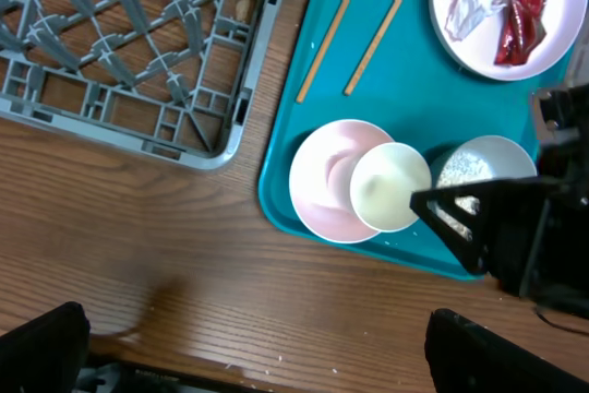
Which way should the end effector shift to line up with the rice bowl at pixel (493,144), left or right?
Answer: Right.
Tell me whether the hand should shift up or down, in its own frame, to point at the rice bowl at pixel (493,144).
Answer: Down.
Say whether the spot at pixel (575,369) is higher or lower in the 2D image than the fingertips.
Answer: Lower.
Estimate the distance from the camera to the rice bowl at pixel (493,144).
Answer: 371 millimeters.
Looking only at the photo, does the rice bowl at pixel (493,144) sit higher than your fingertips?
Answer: Yes.
